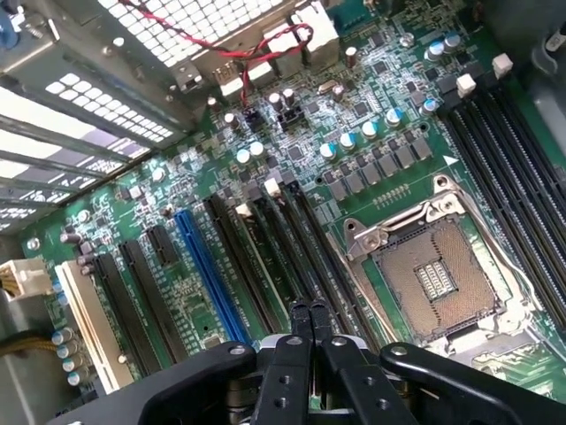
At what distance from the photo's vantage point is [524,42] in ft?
0.578

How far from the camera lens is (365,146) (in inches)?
7.94

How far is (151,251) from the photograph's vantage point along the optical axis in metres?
0.220

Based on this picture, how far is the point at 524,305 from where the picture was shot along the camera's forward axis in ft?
0.607

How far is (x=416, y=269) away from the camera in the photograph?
193 millimetres

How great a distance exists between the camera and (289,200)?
20.5cm

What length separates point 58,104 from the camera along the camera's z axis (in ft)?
0.449

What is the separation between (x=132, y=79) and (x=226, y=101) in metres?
0.068

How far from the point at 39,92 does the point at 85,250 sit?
12.5cm

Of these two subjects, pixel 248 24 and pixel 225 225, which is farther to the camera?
pixel 225 225

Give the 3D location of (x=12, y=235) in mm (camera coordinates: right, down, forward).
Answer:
(-182, 13, 232)

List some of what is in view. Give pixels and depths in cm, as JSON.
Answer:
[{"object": "processor socket", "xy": [432, 275], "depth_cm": 19.3}]

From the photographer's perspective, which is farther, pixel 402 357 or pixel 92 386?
pixel 92 386

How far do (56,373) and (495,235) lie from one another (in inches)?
10.89

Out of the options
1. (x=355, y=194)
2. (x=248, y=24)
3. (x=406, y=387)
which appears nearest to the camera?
(x=406, y=387)

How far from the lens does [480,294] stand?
18.8 centimetres

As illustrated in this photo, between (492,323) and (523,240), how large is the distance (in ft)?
0.156

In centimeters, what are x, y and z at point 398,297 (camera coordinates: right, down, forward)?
(6.5, 4.6, 19.4)
